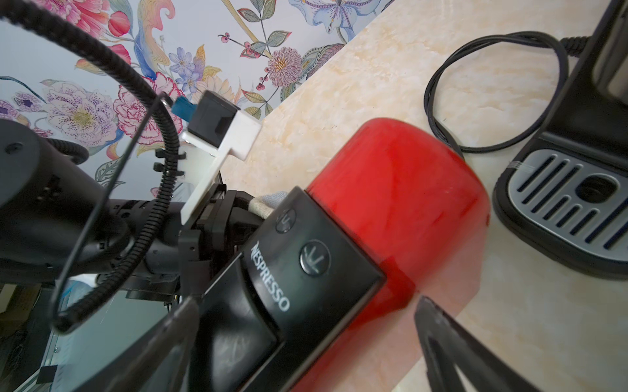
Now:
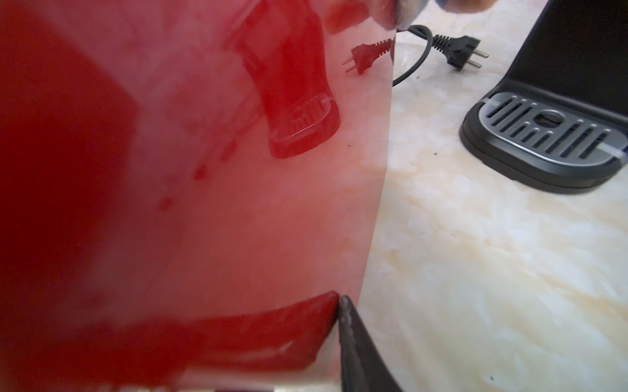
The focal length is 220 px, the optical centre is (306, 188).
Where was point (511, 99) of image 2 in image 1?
[550, 159]
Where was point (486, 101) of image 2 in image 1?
[517, 166]
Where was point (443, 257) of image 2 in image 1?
hidden
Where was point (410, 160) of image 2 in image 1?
hidden
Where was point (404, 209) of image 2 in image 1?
hidden
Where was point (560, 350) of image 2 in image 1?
out of view
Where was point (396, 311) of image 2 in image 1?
out of view
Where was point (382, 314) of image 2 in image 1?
out of view
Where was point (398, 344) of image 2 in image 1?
out of view
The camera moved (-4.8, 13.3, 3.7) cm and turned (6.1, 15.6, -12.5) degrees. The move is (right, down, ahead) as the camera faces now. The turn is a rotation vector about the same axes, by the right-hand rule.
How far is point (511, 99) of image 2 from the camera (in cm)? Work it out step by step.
In image 1: (550, 159)
Lens distortion: small, but non-square pixels can throw off triangulation
Depth by eye ≈ 23.4 cm
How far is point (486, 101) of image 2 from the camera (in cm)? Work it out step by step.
In image 1: (517, 166)
Lens distortion: small
With the camera's turn undone = (517, 166) rotated by (-6.1, -15.6, 12.5) degrees = (422, 223)
Disparity in y = 223 − 101 = 122 px
Pixels from centre = 223 − 188 = 35 px
Depth = (focal length × move down − pixels from centre × move ahead) / disparity = (220 × 13.3 − 35 × 3.7) / 122 = (2926 − 129.5) / 122 = 2796.5 / 122 = 22.9 cm
